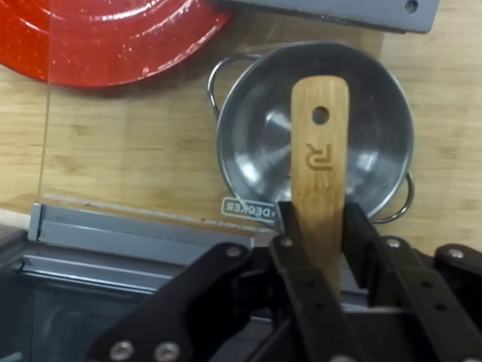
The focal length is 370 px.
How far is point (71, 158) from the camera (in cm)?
28.3
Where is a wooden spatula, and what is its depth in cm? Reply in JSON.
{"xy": [320, 92], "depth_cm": 15.4}
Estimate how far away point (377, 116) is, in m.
0.24
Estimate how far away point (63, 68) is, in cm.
25.4
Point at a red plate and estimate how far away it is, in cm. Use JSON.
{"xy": [97, 43], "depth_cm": 25.7}
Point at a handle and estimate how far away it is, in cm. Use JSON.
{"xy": [240, 57], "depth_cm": 25.2}
